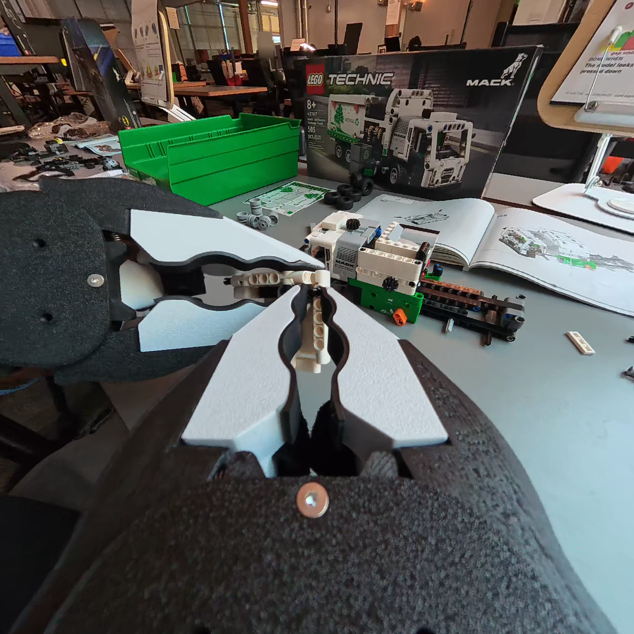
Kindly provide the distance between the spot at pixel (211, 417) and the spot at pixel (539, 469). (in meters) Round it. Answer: The real-world distance between the spot at pixel (211, 417) and the spot at pixel (539, 469) is approximately 0.20 m.
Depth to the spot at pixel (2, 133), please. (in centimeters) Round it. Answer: The spot at pixel (2, 133) is at a depth of 105 cm.
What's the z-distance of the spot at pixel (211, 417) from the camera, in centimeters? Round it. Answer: Seen from the camera, the spot at pixel (211, 417) lies at a depth of 7 cm.
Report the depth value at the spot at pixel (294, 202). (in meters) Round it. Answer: In camera coordinates, the spot at pixel (294, 202) has a depth of 0.48 m.
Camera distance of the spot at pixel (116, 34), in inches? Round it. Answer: The distance from the camera to the spot at pixel (116, 34) is 119 in.
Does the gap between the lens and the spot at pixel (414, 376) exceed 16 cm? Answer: nope
